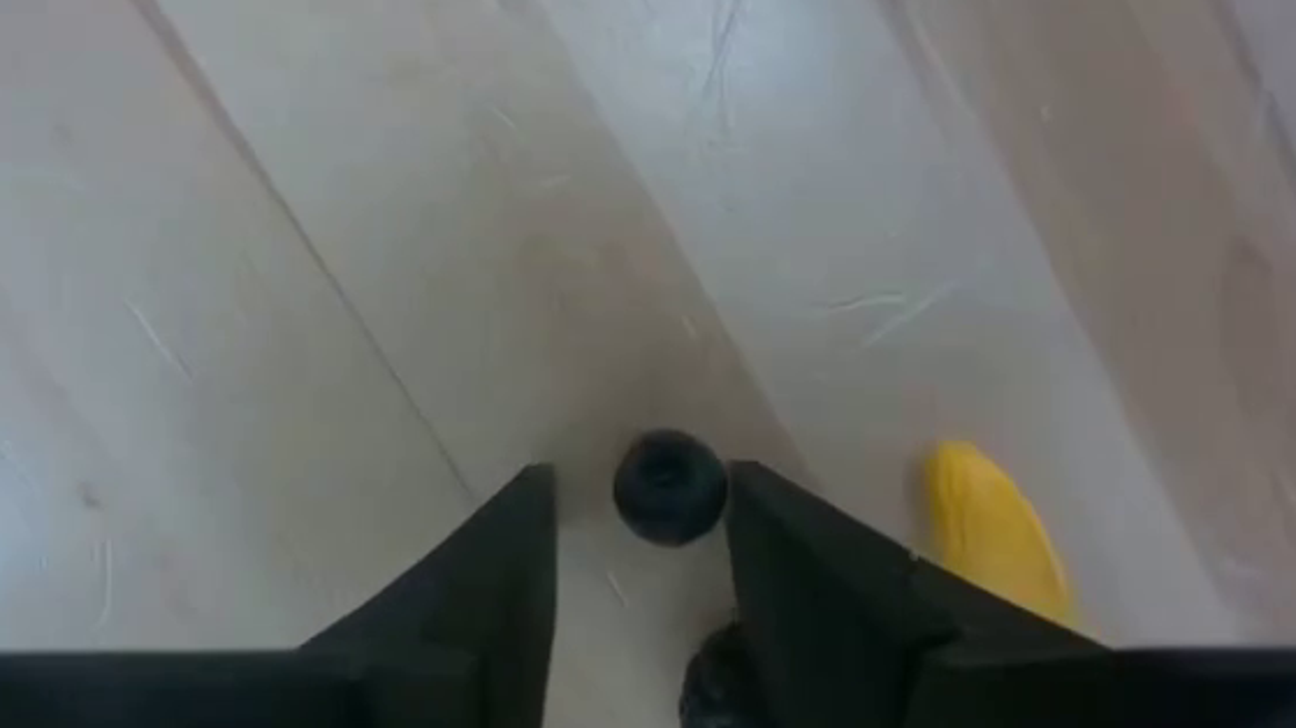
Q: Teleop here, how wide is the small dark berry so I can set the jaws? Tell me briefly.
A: Just about 1.6 centimeters.
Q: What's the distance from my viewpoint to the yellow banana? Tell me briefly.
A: Maybe 10.2 centimeters.
